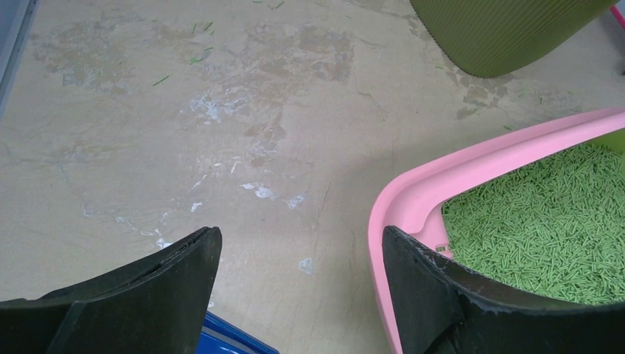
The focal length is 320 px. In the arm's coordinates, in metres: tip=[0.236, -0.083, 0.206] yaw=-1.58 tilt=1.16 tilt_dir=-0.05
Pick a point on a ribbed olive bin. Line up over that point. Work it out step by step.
Ribbed olive bin: pixel (495, 35)
Spot straight below the gripper: (289, 264)
Gap right in the image ≈ 0.225 m
Gap up in the image ≈ 0.248 m
Image right, in the arm's axes = (cos(yaw), sin(yaw)) = (cos(-1.58), sin(-1.58)) = (-0.009, -1.000)
Image up, in the arm's axes = (-sin(yaw), cos(yaw)) = (1.000, -0.009)
Move = gap right * image right + gap up * image up = 0.225 * (-0.009, -1.000) + 0.248 * (1.000, -0.009) = (0.246, -0.227) m
Target = tip + move = (0.236, -0.083) + (0.246, -0.227) = (0.482, -0.310) m
Distance to move = sqrt(0.246^2 + (-0.227)^2) = 0.335 m
Already lined up (within 0.02 m)? 0.335 >= 0.02, so no
